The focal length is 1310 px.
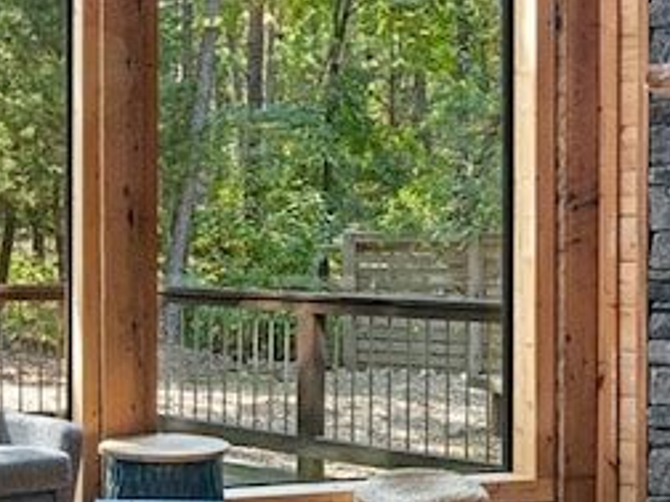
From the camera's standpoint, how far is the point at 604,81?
5.58 meters

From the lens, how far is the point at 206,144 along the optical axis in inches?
214

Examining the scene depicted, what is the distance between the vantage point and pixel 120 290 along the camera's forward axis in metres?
5.03

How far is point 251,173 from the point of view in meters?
5.54

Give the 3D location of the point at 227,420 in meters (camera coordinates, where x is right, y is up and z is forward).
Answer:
(-0.46, -0.73, 5.57)

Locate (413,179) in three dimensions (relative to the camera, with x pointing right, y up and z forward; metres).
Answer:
(0.34, 0.31, 5.73)

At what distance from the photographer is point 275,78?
220 inches

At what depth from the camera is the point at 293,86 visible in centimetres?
563

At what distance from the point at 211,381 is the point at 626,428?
1739 millimetres

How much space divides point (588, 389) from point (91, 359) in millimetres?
2101

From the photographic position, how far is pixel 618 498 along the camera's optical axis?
559cm

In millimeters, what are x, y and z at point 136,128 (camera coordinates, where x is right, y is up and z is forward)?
(-772, 477, 5056)

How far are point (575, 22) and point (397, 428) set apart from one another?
6.18ft

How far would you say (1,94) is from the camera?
200 inches

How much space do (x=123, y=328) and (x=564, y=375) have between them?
1.88 metres

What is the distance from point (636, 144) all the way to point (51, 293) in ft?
8.05

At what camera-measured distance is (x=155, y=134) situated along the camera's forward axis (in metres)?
5.12

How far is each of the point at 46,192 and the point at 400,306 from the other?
160 cm
